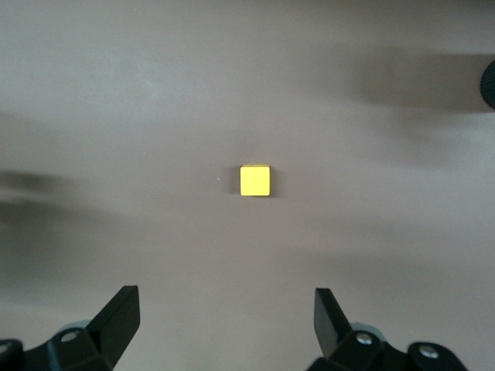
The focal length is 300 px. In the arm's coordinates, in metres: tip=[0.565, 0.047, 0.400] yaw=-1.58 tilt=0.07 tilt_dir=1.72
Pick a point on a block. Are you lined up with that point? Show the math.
Block: at (254, 180)
Where the gripper would land: (255, 194)
Offset right in the image ≈ -0.001 m
Offset up in the image ≈ 0.025 m
Image right, in the arm's axes = (cos(yaw), sin(yaw)) = (cos(-1.58), sin(-1.58)) = (-0.009, -1.000)
Image up, in the arm's axes = (-sin(yaw), cos(yaw)) = (1.000, -0.009)
Move = offset right × image right + offset up × image up = -0.001 × (-0.009, -1.000) + 0.025 × (1.000, -0.009) = (0.025, 0.001) m
New position = tip + move = (0.565, 0.047) + (0.025, 0.001) = (0.590, 0.048) m
Length of the move = √(0.025² + 0.001²) = 0.025 m
Lined up (within 0.02 m)? 0.025 ≥ 0.02, so no
